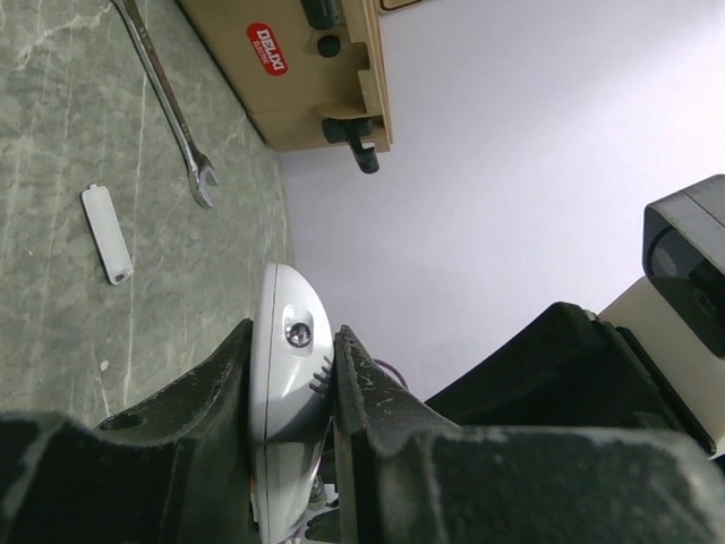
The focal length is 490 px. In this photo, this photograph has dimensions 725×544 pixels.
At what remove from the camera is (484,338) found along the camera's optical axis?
2.596 ft

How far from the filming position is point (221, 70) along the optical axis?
54.0cm

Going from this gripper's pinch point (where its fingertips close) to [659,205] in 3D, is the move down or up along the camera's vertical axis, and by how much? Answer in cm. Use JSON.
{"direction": "up", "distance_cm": 3.9}

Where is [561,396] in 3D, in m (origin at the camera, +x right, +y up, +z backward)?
(0.073, -0.046, -0.186)

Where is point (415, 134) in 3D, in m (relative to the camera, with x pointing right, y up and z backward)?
(0.081, 0.215, -0.774)

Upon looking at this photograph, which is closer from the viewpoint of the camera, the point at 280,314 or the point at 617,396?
the point at 280,314

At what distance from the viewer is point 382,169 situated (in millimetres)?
783

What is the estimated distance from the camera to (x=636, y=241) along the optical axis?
2.500 ft

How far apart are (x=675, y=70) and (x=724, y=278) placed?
29.52 inches

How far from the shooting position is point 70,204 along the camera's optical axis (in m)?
0.27

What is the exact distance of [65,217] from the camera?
0.858 feet

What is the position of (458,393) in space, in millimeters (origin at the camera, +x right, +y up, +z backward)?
(36, -46, -190)

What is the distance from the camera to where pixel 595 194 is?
75.9cm

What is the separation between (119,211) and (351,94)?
0.34 meters

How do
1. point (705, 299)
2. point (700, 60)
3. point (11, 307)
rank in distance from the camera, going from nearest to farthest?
point (705, 299)
point (11, 307)
point (700, 60)

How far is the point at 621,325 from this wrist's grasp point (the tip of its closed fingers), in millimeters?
120

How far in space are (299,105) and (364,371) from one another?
1.769ft

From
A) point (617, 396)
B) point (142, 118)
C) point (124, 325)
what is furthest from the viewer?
point (142, 118)

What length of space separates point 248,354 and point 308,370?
0.055 ft

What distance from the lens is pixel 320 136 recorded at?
2.144 feet

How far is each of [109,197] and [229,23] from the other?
25.5cm

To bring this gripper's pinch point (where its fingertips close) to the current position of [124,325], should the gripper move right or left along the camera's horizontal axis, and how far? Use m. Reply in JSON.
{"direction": "left", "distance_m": 0.136}

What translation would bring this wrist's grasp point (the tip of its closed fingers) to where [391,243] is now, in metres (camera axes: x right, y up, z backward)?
(0.063, 0.064, -0.643)

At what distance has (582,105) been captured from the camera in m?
0.75

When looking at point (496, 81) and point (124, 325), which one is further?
point (496, 81)

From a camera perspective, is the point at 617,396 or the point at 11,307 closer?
the point at 617,396

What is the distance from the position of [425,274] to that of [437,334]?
9.9cm
